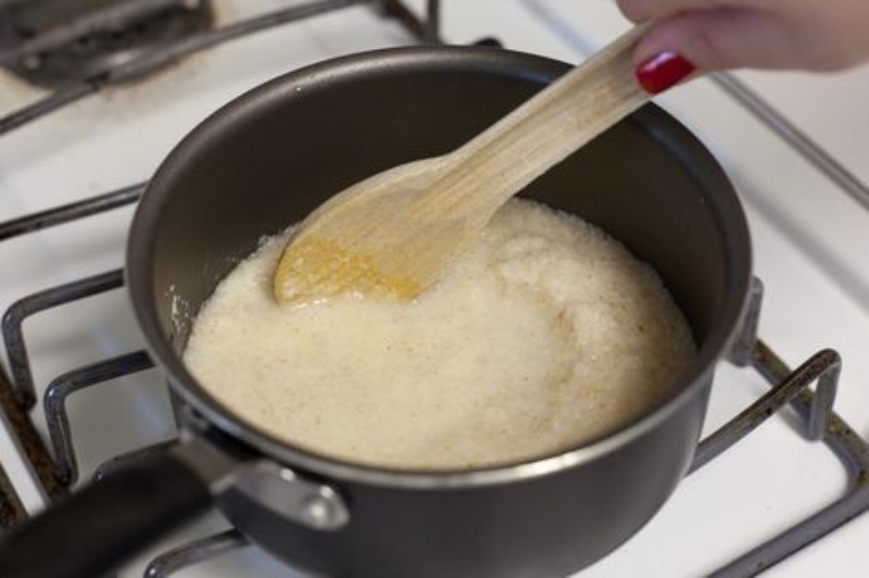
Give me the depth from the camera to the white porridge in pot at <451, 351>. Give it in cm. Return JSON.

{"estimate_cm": 56.9}

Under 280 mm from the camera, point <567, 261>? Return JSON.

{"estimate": false}

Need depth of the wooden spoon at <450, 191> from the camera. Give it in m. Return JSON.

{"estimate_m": 0.566}

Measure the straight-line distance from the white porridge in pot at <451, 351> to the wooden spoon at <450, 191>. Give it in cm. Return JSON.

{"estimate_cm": 4.7}

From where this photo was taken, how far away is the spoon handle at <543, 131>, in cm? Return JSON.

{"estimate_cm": 54.9}

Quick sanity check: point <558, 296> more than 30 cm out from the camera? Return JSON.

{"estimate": true}

